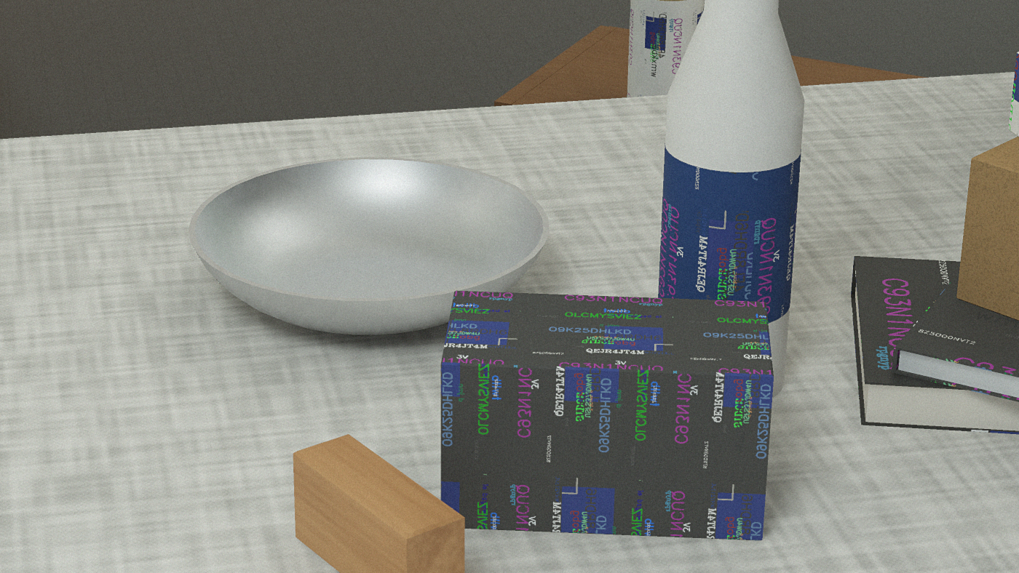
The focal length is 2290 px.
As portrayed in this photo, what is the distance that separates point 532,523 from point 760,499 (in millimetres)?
93

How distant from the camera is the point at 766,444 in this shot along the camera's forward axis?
0.912 meters

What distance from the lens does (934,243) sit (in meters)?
1.205

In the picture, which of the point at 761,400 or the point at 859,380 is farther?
the point at 859,380

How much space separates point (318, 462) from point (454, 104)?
263.4 centimetres

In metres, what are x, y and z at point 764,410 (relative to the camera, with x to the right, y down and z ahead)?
(0.101, 0.049, 0.906)

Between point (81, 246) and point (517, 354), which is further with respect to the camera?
point (81, 246)

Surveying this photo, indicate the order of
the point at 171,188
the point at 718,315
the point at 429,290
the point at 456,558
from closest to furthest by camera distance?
1. the point at 456,558
2. the point at 718,315
3. the point at 429,290
4. the point at 171,188

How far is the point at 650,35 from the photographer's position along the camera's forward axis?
205.2cm

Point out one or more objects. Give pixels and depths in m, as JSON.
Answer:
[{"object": "block", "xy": [371, 513], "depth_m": 0.870}]

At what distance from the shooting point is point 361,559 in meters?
0.886

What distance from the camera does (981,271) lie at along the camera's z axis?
3.437 ft

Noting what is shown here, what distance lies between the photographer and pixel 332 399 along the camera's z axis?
1.038 meters

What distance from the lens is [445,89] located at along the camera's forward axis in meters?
3.573

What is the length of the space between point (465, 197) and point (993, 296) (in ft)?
0.930

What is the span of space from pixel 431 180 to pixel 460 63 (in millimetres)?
2509

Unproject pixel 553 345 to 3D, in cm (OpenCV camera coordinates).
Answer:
(1.8, 2.4, 92.0)

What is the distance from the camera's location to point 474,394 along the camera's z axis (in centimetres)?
91.0
